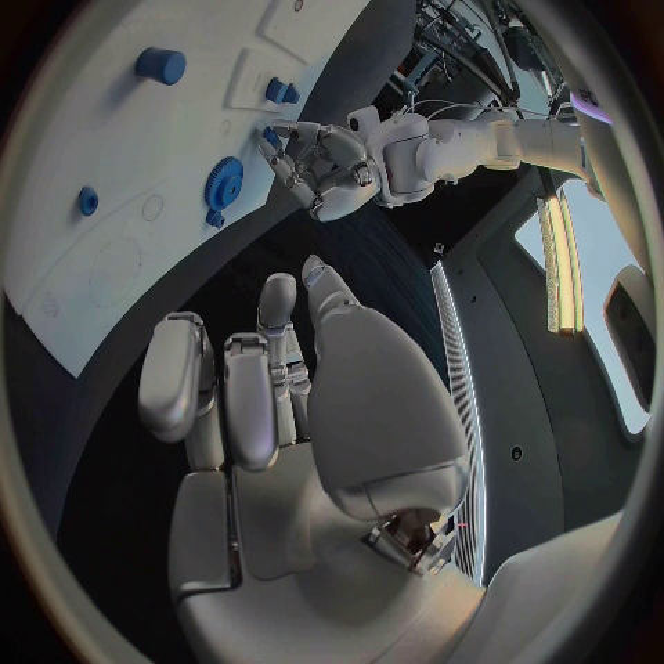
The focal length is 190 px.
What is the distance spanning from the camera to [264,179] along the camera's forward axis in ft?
0.93

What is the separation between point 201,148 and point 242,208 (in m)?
0.16

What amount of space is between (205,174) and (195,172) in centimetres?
1.8

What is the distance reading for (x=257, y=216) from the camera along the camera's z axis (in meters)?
0.38

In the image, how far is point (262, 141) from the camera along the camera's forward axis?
0.673 ft

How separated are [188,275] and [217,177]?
0.15 m

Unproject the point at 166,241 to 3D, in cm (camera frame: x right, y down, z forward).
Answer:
(-18.7, -8.4, 15.9)

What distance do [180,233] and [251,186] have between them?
5.58 inches

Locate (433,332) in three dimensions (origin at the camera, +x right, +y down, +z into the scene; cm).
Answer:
(127.5, 1.5, 201.3)

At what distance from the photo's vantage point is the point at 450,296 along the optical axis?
235.6 cm

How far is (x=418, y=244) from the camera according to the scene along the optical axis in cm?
279.7

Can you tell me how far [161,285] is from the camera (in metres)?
0.19

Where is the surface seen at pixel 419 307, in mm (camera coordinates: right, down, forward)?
(1054, -213, 1955)

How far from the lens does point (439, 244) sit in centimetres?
271.3

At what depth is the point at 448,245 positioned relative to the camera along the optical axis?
2684 millimetres

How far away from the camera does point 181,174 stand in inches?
5.01
